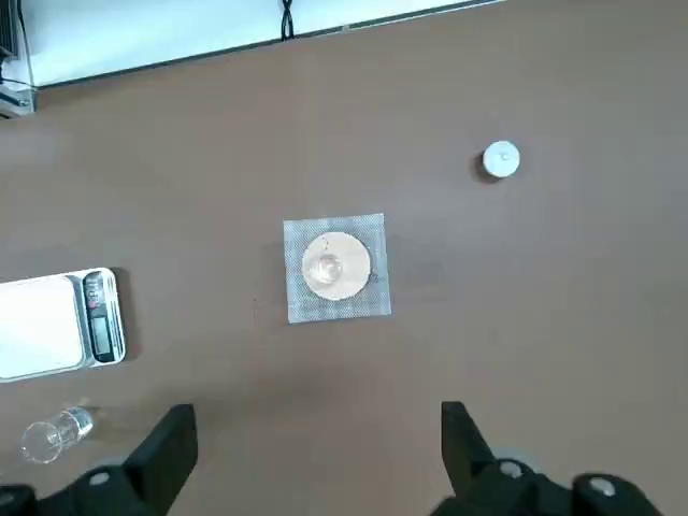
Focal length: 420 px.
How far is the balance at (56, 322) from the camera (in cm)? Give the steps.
Real span ~ 14.4 cm
Endpoints: (49, 276), (64, 371)
Span in pixels = sqrt((64 - 49)**2 + (371 - 276)**2) = 96 px
Depth = focal length * real span / span in pixels = 420 * 14.4 / 96 = 63.0 cm
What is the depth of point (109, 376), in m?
0.65
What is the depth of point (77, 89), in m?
0.66
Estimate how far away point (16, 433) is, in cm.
65.7
